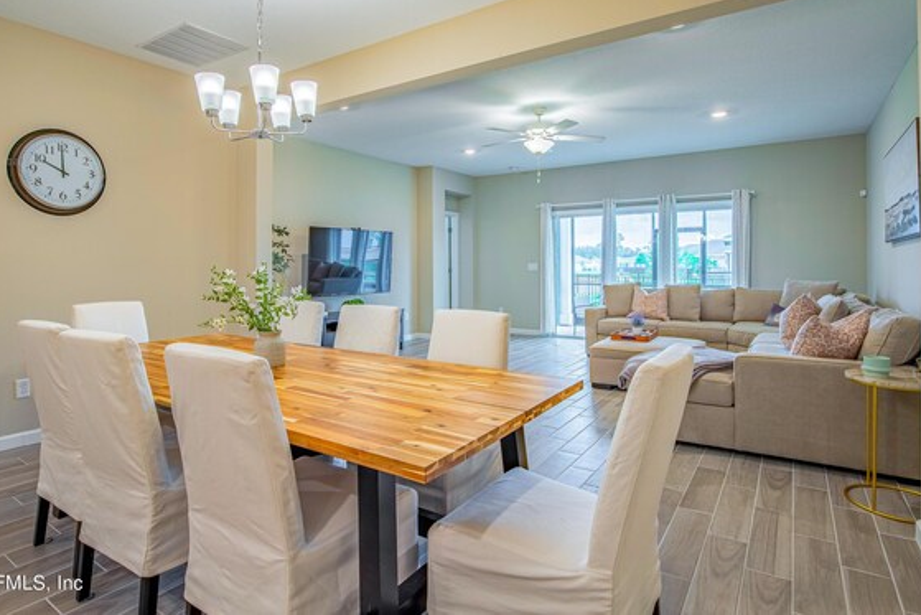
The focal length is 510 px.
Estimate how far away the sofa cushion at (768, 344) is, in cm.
447.3
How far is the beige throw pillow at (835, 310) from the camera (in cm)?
425.8
